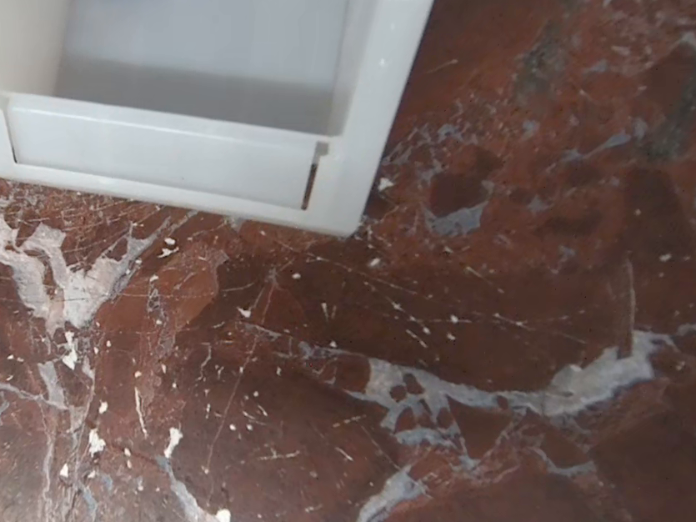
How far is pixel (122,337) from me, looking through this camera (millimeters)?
188
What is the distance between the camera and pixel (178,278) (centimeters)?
19
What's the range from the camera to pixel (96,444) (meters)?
0.18
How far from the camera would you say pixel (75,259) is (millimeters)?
188
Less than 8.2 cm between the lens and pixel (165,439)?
Nope
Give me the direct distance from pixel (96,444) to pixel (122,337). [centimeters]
4
